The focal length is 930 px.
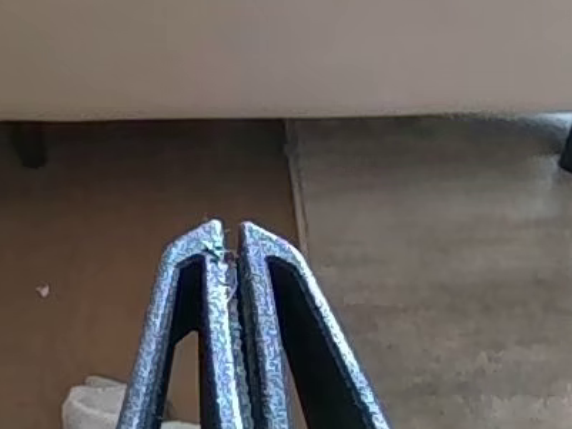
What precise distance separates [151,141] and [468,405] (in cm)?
49.7

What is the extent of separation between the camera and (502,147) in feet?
3.906

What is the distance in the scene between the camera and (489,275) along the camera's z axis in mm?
1041

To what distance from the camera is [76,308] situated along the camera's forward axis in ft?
3.171

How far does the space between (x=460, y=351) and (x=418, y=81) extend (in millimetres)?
273

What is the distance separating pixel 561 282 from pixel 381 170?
0.242 meters

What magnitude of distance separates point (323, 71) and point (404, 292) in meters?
0.248

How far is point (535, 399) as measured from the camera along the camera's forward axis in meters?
0.931

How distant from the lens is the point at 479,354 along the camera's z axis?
96.4 centimetres

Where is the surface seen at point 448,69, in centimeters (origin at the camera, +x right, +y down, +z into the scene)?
(15.4, -14.0, 96.4)

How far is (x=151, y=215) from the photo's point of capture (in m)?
1.069

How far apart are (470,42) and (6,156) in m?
0.550

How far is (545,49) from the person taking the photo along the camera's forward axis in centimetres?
95.9

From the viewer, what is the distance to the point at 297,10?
894mm

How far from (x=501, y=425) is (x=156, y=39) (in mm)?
492

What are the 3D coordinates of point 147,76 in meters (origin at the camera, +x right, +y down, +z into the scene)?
(-0.139, -0.135, 0.925)

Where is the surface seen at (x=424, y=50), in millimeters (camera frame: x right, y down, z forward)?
(127, -155, 944)

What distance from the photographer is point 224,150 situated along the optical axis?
115.5 cm
